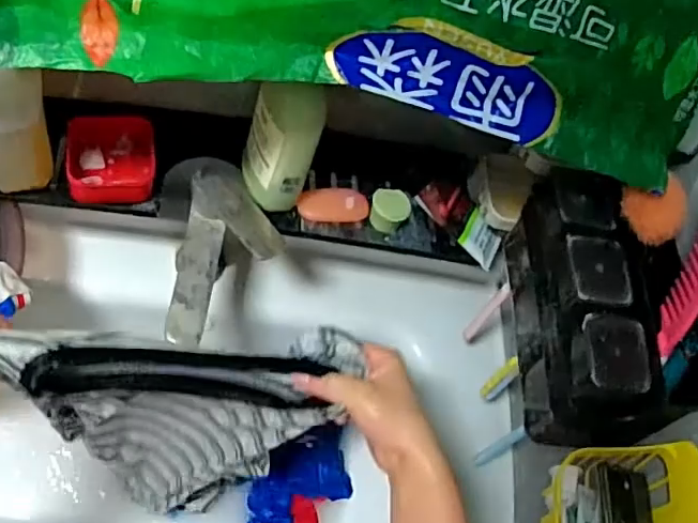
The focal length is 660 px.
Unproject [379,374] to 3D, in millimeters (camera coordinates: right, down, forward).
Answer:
(25, 83, 498)

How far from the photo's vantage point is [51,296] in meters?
0.741

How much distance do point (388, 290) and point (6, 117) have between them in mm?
518

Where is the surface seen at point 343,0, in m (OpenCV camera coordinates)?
(0.007, -0.162, 0.396)

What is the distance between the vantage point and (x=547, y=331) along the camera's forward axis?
55.0 centimetres

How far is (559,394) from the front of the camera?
0.516m

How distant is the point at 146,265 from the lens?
0.793 meters

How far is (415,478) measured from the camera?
0.465m

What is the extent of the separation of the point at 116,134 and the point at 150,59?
276mm

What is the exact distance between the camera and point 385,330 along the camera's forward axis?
82.8 centimetres

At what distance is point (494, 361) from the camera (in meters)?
0.873

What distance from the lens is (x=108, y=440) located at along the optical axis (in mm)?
611

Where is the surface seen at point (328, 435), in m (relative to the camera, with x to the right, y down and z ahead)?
(-0.020, 0.212, 0.805)

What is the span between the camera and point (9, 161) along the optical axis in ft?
1.784
